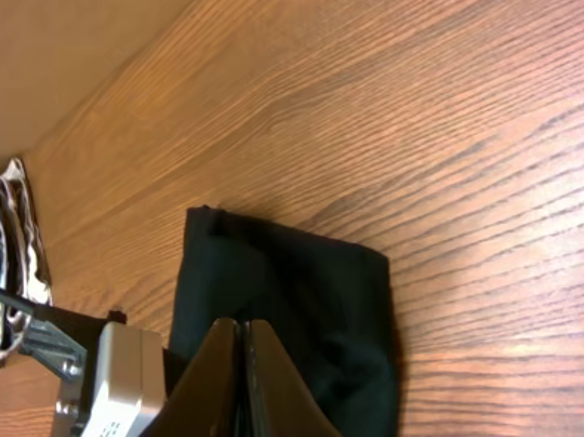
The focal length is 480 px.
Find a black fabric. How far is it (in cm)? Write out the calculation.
Location: (279, 274)
Opposite edges: (175, 295), (395, 351)
Apparent size = sqrt((395 - 175)^2 + (351 - 295)^2) = 227 px
Physical size ≈ 17.9 cm
Depth = focal length * physical size / apparent size = 480 * 17.9 / 227 = 37.9 cm
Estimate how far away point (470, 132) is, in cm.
31.6
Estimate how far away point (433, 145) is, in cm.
33.2
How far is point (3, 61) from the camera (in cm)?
51.5
